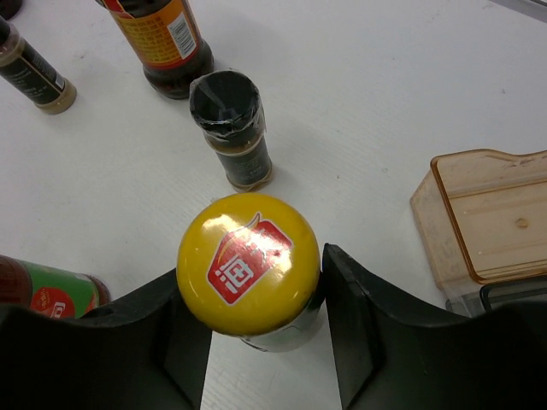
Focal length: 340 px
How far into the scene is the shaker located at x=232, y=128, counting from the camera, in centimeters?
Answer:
Estimated at 19.0 centimeters.
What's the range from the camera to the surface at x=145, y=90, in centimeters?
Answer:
Depth: 33.1 centimeters.
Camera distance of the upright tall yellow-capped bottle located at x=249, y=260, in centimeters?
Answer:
It's 9.0 centimeters away.
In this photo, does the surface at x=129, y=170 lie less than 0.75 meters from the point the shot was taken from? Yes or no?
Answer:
Yes.
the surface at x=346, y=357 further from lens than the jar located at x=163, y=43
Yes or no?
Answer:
No.
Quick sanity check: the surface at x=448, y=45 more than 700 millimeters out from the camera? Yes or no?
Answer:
No.
